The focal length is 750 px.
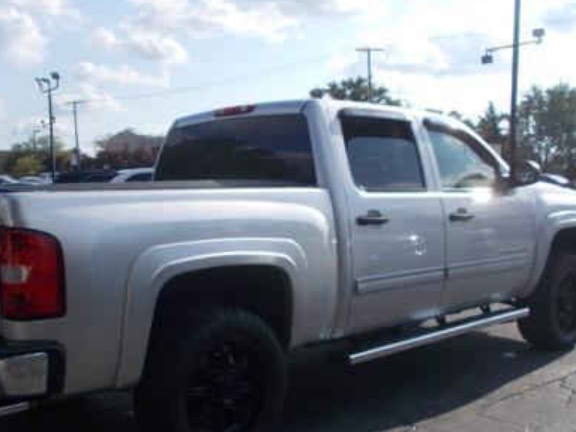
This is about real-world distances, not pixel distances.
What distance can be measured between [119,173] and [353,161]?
10.9 meters

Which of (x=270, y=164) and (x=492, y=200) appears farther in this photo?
(x=492, y=200)

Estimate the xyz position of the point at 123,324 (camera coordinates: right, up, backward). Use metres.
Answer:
(-0.75, -0.50, -3.34)

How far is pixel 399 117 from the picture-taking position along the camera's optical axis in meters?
5.27

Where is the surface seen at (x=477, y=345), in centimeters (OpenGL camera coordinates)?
(173, -119, -686)

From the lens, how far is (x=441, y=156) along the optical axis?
18.2ft

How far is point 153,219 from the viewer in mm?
3457

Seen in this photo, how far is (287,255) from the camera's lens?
402 centimetres

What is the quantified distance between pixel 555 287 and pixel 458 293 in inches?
55.5

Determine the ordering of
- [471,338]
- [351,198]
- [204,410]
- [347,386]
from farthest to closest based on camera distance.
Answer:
[471,338]
[347,386]
[351,198]
[204,410]

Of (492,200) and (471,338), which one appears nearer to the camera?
(492,200)

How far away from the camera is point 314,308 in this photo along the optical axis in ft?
14.0

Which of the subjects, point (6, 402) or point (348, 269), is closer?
point (6, 402)

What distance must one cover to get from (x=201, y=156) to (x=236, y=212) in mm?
1611

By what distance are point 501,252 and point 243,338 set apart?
8.90 feet

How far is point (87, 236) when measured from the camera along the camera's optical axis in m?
3.21

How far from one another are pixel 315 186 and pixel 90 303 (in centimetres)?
171

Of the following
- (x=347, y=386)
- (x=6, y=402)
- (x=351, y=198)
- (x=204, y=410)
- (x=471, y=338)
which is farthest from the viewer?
(x=471, y=338)

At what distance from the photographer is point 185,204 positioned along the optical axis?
364cm

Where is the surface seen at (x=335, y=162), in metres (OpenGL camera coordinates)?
(0.28, 0.32, -4.56)

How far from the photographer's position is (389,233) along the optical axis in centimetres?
474

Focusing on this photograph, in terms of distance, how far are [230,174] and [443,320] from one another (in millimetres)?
2021

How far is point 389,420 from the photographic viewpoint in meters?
4.78
